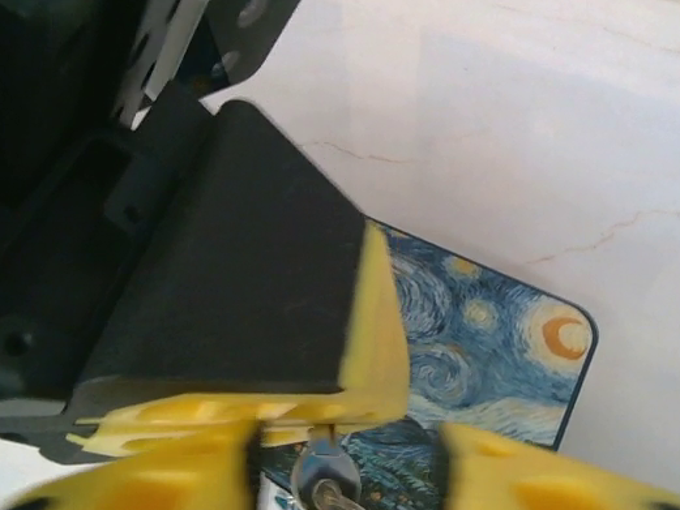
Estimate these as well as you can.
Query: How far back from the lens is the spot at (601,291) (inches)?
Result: Roughly 12.2 in
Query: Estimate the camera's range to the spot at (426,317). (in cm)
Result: Roughly 23.1 cm
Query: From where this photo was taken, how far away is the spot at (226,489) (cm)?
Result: Roughly 7.1 cm
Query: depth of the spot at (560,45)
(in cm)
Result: Roughly 43.4 cm
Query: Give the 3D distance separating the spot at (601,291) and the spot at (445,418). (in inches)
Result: Roughly 6.4 in
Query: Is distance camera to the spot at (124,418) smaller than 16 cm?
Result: Yes
